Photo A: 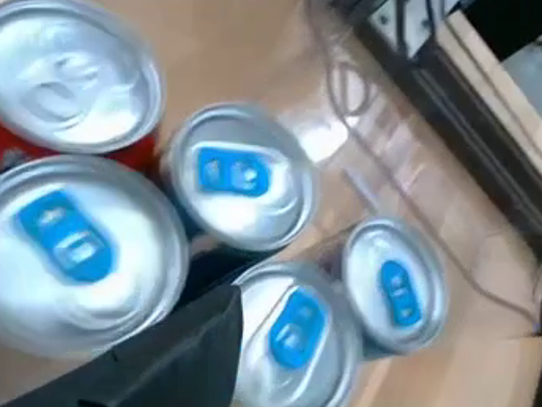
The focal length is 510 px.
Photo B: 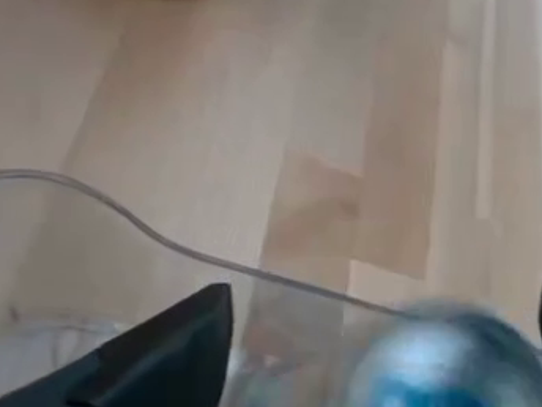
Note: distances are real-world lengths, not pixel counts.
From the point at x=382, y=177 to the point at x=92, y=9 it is 17cm.
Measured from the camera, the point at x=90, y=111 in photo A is 17cm away.
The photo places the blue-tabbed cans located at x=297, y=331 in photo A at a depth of 16cm.
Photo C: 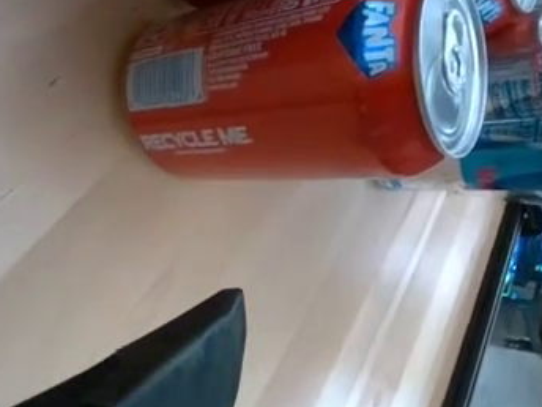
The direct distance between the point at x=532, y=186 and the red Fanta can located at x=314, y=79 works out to 20cm.
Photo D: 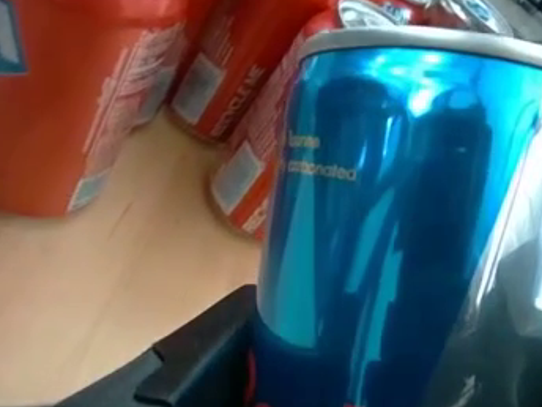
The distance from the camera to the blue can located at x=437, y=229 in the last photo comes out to 6cm.
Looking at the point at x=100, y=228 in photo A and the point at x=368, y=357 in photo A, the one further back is the point at x=368, y=357 in photo A.
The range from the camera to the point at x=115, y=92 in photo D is 19cm.
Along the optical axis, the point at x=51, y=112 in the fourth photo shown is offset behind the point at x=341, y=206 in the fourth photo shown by 12cm.
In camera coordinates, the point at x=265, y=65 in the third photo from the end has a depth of 29cm.
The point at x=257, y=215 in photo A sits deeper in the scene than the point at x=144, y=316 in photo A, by 3cm.
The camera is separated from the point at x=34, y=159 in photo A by 16cm.
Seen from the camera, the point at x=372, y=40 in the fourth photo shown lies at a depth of 7cm.
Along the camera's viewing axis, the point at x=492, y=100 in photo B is 35cm out.
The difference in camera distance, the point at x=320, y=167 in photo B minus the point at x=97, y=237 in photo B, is 5cm.
